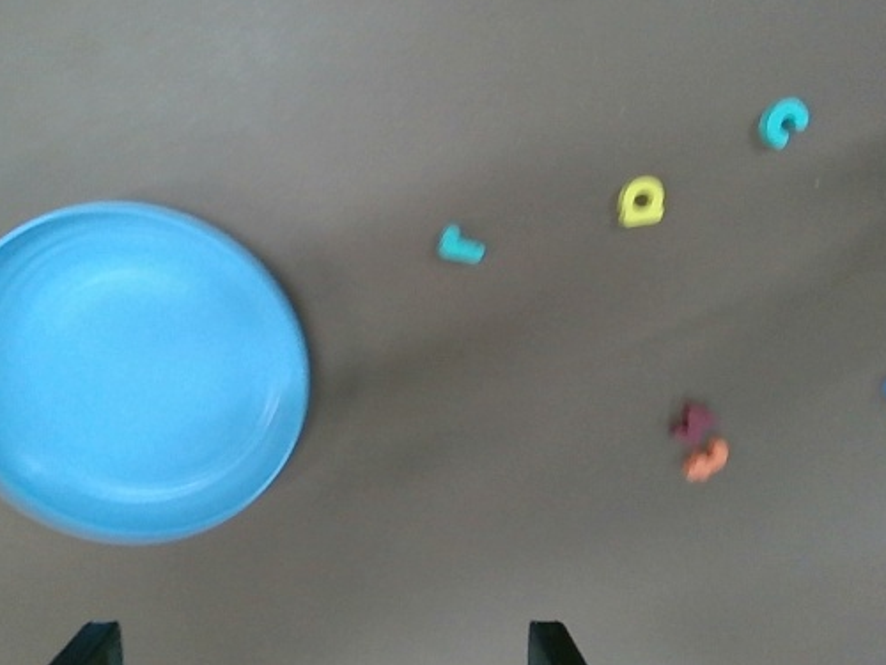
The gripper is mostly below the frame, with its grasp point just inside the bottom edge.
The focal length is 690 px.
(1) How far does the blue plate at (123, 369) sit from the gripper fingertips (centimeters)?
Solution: approx. 27.7 centimeters
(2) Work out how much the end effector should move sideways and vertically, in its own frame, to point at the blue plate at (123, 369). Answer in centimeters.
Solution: 13.4 centimeters left, then 4.5 centimeters up
